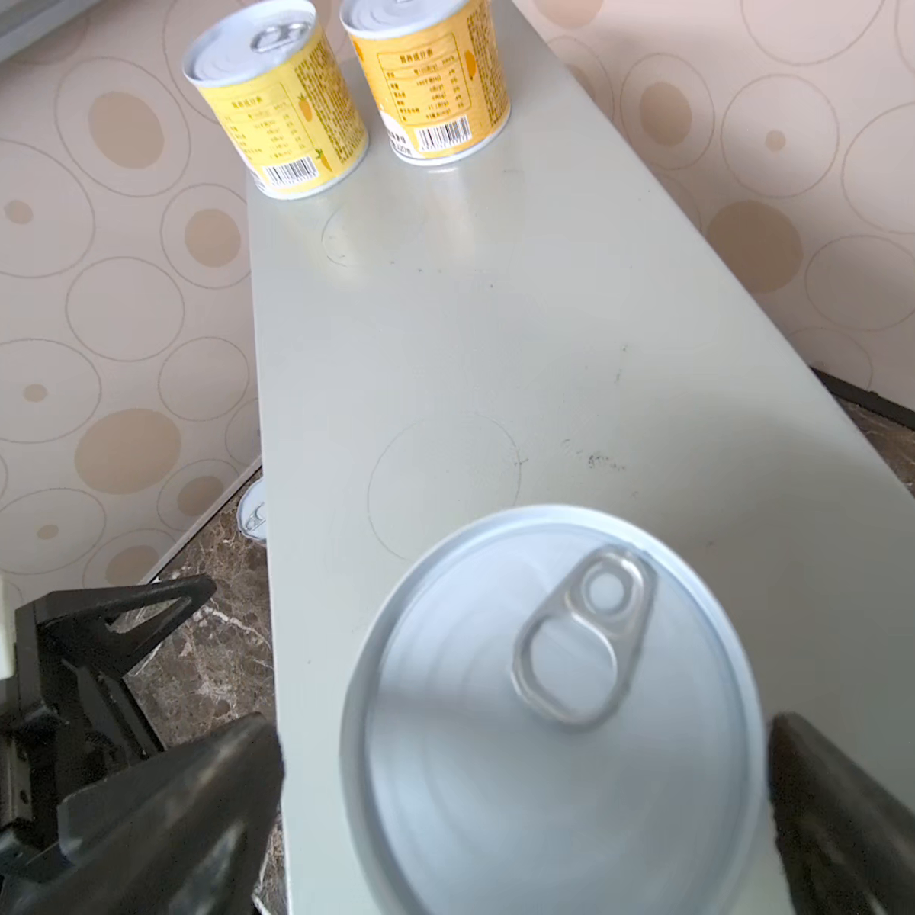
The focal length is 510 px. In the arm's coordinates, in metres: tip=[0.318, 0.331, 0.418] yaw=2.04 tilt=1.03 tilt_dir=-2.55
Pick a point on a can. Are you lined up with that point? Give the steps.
Can: pixel (555, 735)
Where the gripper would land if lowered straight down: (516, 744)
Gap right in the picture ~ 0.009 m
Gap up in the picture ~ 0.001 m
Picture right, in the arm's axes = (cos(yaw), sin(yaw)) = (cos(2.04), sin(2.04)) = (-0.452, 0.892)
Picture up, in the arm's axes = (-sin(yaw), cos(yaw)) = (-0.892, -0.452)
Move = gap right * picture right + gap up * picture up = 0.009 * (-0.452, 0.892) + 0.001 * (-0.892, -0.452) = (-0.005, 0.008) m
Goal = tip + move = (0.318, 0.331) + (-0.005, 0.008) = (0.313, 0.339) m
Length of the move = sqrt((-0.005)**2 + 0.008**2) = 0.009 m
Lined up (within 0.02 m)? 0.009 < 0.02, so yes
